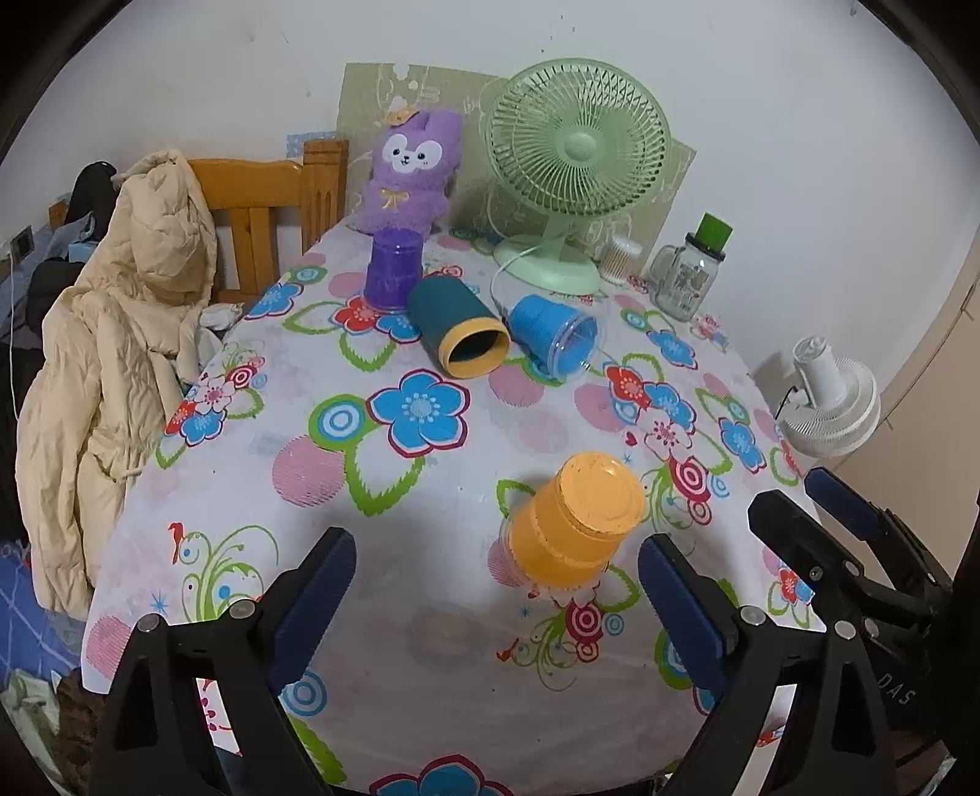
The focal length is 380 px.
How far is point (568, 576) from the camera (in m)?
0.210
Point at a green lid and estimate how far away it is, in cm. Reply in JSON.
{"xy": [712, 233], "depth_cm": 45.3}
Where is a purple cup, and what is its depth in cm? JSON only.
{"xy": [396, 253], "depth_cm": 33.8}
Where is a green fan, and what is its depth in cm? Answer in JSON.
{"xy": [576, 136], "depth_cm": 30.8}
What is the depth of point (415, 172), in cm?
44.1
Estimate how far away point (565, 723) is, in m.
0.174
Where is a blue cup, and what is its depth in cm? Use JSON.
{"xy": [559, 335], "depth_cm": 33.1}
